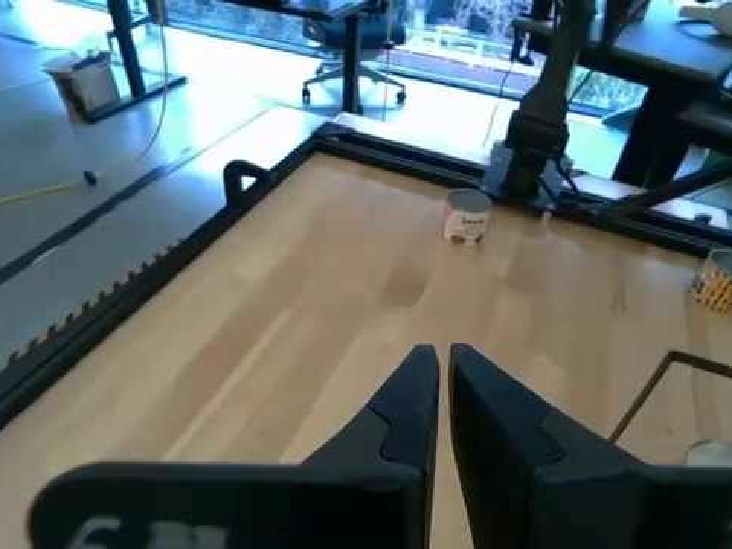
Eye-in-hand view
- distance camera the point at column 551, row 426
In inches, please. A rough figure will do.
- About 3in
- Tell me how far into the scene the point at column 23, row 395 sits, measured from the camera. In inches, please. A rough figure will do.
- About 19in
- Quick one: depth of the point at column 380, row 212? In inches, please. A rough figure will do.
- About 30in
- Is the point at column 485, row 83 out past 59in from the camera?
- Yes
